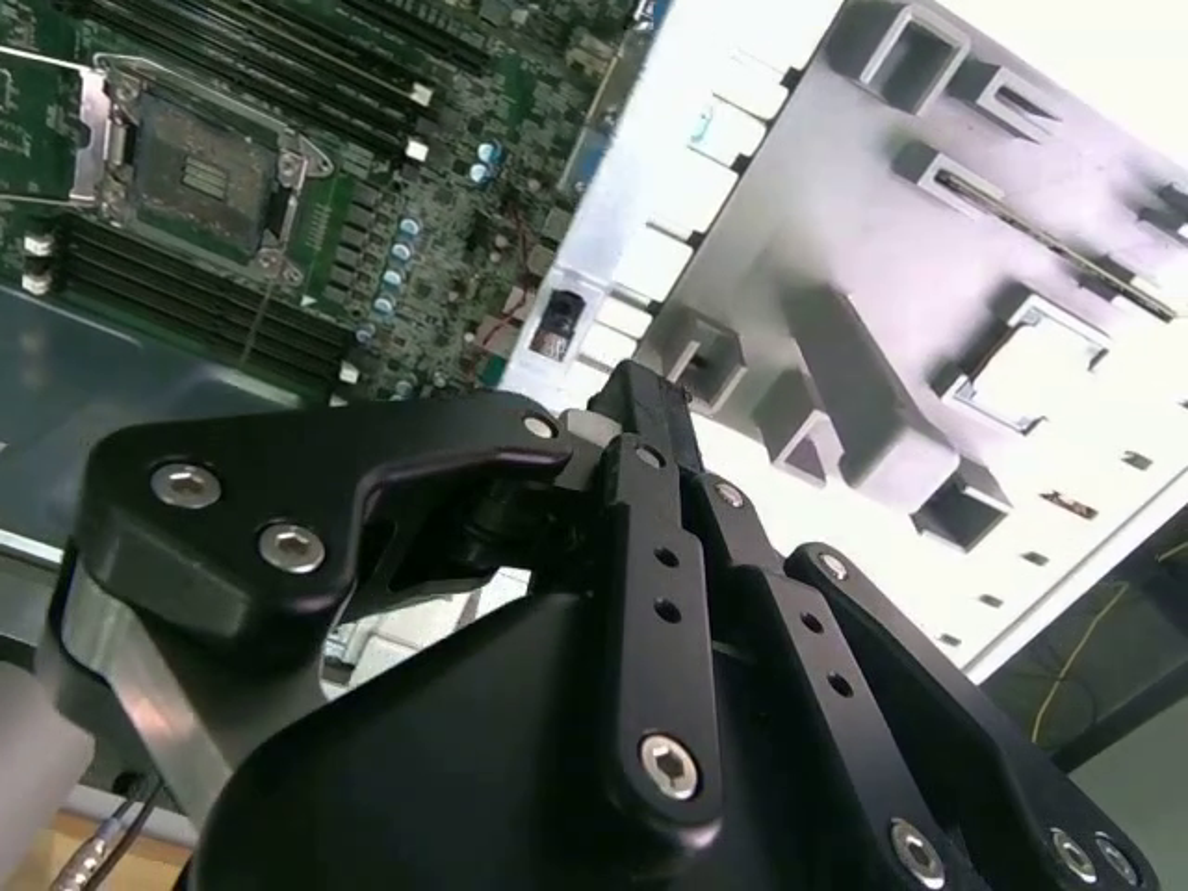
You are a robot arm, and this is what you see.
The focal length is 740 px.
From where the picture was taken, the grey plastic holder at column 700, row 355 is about 0.37 m away.
